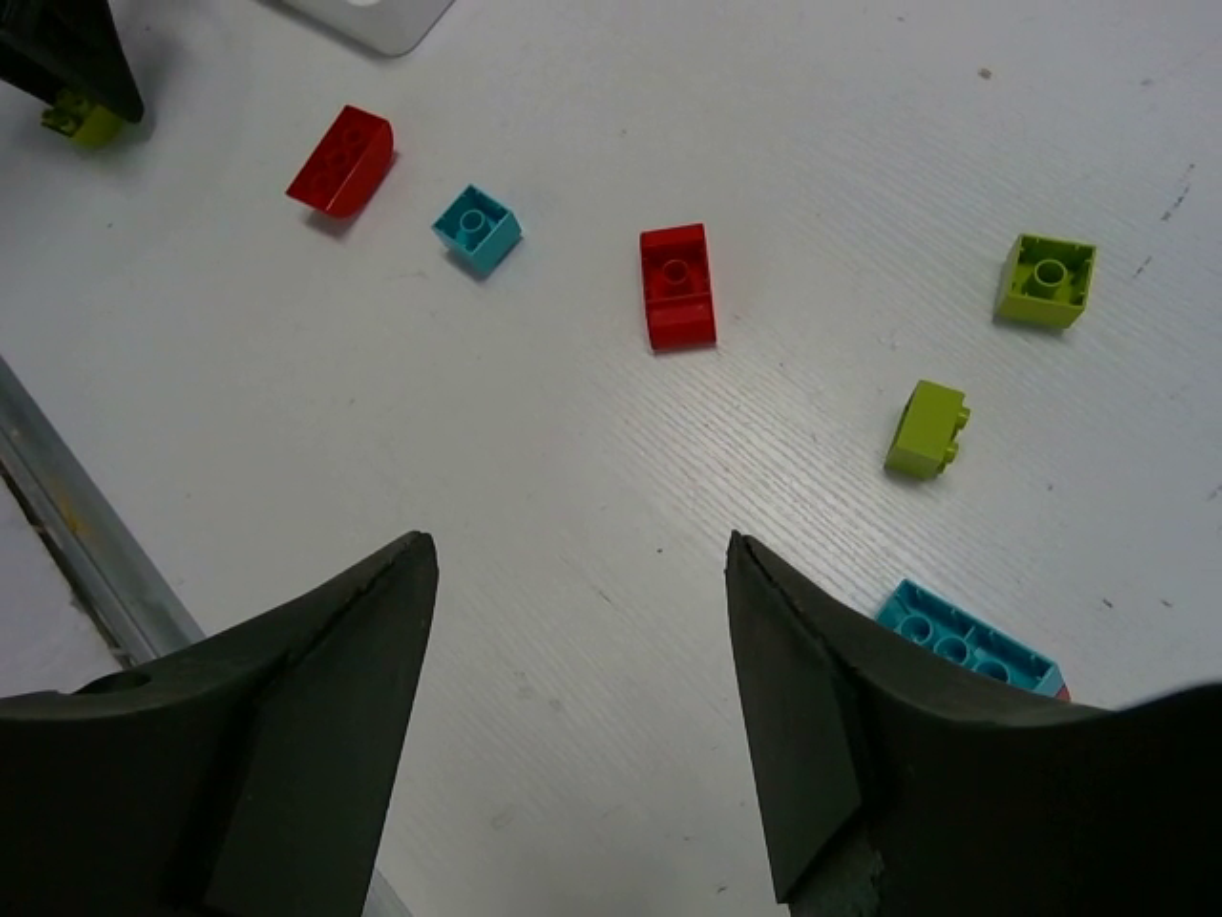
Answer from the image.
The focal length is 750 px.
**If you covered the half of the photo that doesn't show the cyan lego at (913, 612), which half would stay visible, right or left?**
Right

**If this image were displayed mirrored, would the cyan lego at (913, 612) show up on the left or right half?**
Left

